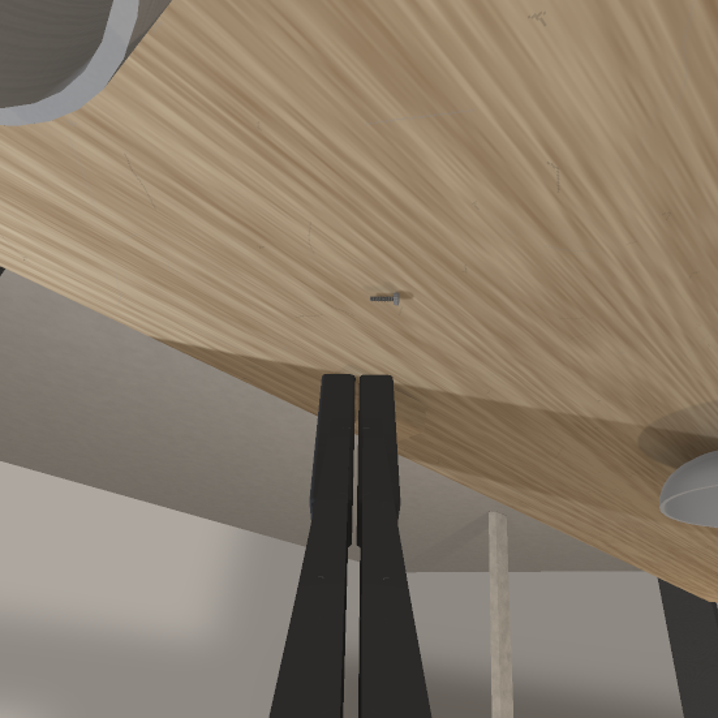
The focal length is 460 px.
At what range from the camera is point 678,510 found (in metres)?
0.423

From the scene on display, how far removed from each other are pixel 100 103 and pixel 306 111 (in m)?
0.087

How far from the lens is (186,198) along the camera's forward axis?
0.228 metres

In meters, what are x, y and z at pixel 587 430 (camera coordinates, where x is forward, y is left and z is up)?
(0.383, -0.188, -0.059)

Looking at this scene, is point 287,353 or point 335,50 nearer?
point 335,50

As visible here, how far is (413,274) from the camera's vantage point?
0.827ft

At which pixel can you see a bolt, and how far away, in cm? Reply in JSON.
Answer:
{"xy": [386, 299], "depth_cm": 26.6}

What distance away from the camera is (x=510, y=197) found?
0.203m

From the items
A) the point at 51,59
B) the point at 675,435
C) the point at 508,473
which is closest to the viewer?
the point at 51,59

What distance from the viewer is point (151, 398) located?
2.117 metres

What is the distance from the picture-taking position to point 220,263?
26.5 centimetres

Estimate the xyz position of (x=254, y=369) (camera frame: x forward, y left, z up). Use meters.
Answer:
(0.368, 0.083, -0.008)

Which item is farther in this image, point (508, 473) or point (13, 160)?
point (508, 473)

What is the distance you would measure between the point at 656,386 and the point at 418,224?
0.697 feet

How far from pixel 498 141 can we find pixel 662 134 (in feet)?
0.193

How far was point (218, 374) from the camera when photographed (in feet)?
6.006

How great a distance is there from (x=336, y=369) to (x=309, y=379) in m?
0.032

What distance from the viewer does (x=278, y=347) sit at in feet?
1.098
